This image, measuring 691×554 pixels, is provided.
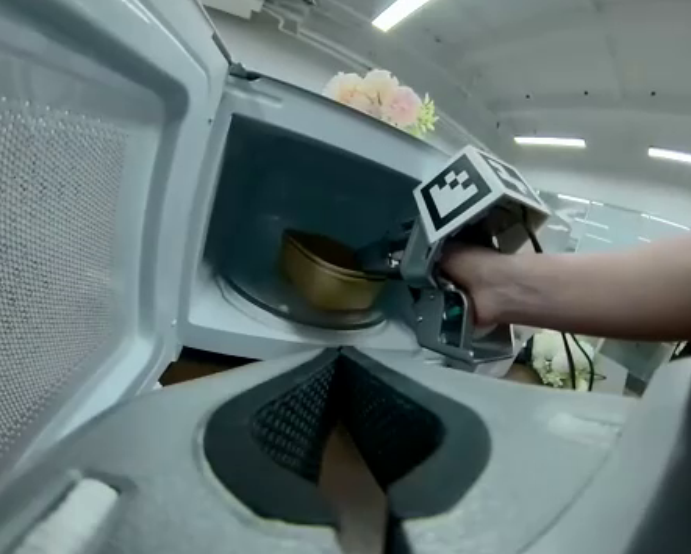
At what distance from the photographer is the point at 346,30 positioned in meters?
2.131

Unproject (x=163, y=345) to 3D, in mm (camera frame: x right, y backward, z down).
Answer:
(-138, -157, 57)

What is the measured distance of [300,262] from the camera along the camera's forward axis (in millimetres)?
301

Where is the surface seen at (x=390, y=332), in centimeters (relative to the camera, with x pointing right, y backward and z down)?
(5.8, -31.0, 7.4)

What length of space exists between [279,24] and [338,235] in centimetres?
350.8

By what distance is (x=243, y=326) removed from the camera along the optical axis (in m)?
0.222

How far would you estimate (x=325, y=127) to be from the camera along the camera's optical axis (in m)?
0.156

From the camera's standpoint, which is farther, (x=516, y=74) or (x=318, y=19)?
(x=516, y=74)

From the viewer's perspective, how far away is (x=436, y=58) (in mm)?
2583

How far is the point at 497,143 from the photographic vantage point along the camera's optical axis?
3802 mm

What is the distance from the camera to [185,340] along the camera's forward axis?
19.6cm

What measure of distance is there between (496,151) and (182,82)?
18.060 feet

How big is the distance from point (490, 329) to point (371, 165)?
0.187 m

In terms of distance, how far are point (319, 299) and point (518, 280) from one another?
0.212 metres

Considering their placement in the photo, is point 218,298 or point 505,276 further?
point 218,298

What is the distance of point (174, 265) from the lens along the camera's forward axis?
0.145m

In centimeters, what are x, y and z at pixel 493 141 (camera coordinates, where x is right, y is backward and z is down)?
(299.7, -375.1, -259.2)

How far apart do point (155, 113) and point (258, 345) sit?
20.0cm

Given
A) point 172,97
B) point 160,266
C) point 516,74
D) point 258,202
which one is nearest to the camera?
point 172,97

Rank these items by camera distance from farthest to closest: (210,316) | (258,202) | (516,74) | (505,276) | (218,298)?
1. (516,74)
2. (258,202)
3. (218,298)
4. (210,316)
5. (505,276)

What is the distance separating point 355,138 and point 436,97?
424.6cm

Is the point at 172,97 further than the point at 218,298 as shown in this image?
No

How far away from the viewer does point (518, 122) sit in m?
3.530
